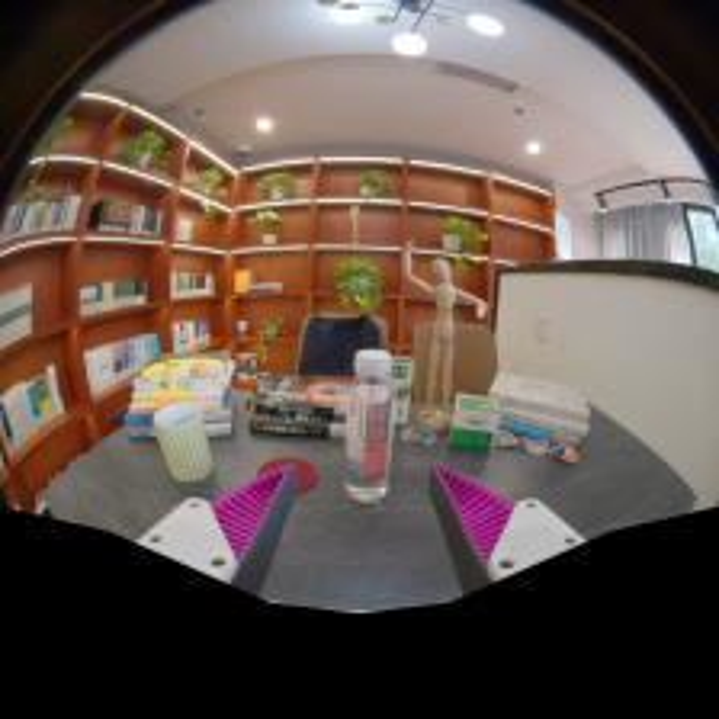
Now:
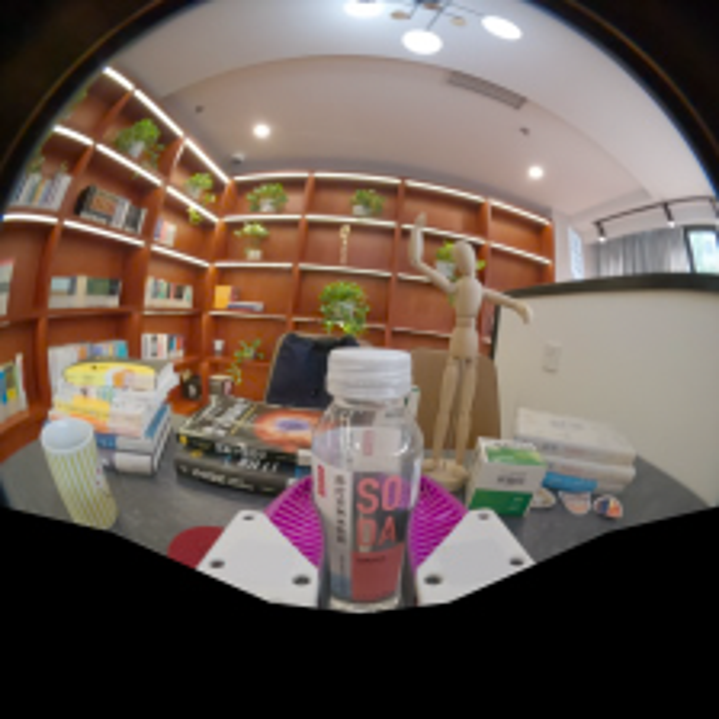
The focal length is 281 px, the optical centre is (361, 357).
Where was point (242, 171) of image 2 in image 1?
[249, 162]
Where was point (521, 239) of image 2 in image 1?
[524, 209]
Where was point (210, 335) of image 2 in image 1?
[233, 317]
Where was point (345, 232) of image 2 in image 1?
[354, 213]
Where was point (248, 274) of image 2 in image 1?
[265, 258]
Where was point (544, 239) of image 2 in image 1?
[546, 209]
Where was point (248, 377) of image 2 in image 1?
[273, 353]
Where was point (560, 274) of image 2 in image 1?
[563, 243]
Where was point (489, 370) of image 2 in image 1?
[488, 339]
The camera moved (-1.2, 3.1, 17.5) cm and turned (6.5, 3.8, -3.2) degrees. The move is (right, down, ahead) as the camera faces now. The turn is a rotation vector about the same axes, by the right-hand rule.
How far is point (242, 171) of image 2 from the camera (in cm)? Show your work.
Same point in image 1: (249, 162)
Lens distortion: too large to triangulate
Depth by eye: about 204.5 cm
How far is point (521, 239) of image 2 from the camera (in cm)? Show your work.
Same point in image 1: (524, 209)
Lens distortion: too large to triangulate
Depth by eye: about 223.1 cm
